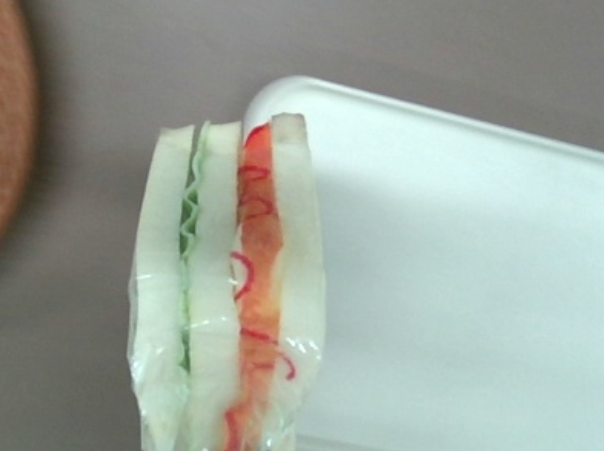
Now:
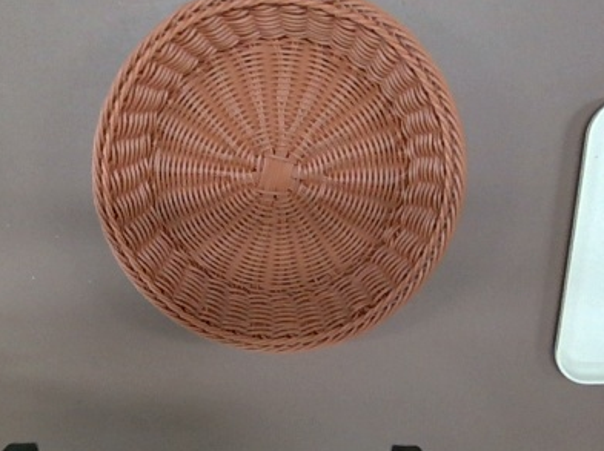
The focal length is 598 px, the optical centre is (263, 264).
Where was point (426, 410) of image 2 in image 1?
[14, 441]
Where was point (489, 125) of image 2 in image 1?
[121, 78]
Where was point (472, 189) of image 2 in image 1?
[91, 162]
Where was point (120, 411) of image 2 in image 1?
out of view
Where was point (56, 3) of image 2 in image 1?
out of view
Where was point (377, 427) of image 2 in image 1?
out of view
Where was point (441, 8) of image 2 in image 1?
out of view
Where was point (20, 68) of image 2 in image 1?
out of view
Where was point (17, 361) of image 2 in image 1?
out of view
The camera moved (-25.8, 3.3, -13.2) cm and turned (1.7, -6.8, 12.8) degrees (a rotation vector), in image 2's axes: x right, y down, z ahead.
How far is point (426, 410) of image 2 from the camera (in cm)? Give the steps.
In image 1: (14, 441)
Lens distortion: small
With the camera's turn undone = (14, 441) rotated by (-1.7, 6.8, -12.8) degrees = (136, 495)
Parallax in x = 136 - 426 = -290 px
Pixels from centre = 136 - 263 = -127 px
Depth = (focal length * move right - pixels from centre * move ahead) / parallax = (598 * (-25.8) - (-127) * (-13.2)) / (-290) = (-15428.4 - 1676.4) / (-290) = -17104.8 / (-290) = 59.0 cm
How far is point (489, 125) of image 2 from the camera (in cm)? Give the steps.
In image 1: (121, 78)
Lens distortion: small
With the camera's turn undone = (121, 78) rotated by (-1.7, 6.8, -12.8) degrees = (160, 128)
Parallax in x = 160 - 489 = -329 px
Pixels from centre = 160 - 263 = -103 px
Depth = (focal length * move right - pixels from centre * move ahead) / parallax = (598 * (-25.8) - (-103) * (-13.2)) / (-329) = (-15428.4 - 1359.6) / (-329) = -16788 / (-329) = 51.0 cm
